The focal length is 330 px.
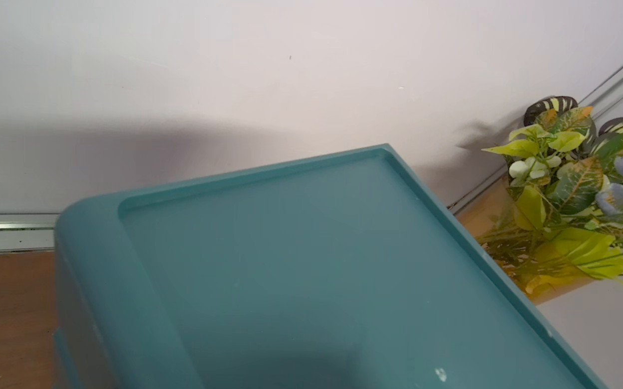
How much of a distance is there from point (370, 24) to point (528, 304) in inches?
9.02

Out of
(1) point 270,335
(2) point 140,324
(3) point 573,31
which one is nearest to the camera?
(2) point 140,324

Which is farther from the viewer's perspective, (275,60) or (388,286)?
(275,60)

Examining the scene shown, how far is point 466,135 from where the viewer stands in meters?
0.52

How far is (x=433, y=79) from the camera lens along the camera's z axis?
1.290 feet

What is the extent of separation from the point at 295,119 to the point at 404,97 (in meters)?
0.13

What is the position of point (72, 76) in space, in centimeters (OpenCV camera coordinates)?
(-16.9, -7.7, 21.7)

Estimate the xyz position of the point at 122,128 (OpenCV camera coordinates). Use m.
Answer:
(-0.159, -0.052, 0.263)

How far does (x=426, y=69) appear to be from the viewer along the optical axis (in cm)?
37.6

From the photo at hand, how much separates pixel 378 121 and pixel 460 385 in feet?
1.03

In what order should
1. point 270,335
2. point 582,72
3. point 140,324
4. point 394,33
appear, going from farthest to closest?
1. point 582,72
2. point 394,33
3. point 270,335
4. point 140,324

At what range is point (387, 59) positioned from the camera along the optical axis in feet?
1.12

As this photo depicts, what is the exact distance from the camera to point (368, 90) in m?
0.36

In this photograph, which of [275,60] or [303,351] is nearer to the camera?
[303,351]

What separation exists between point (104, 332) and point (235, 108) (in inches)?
9.90

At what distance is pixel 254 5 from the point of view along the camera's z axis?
243 mm

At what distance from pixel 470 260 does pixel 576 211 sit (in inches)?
14.11

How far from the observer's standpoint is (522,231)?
497mm

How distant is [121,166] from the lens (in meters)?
0.29

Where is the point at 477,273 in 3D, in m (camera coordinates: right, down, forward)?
(0.080, 0.037, 0.178)

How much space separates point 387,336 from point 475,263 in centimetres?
8.0

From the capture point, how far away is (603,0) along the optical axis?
0.42m

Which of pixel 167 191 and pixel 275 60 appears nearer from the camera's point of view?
pixel 167 191
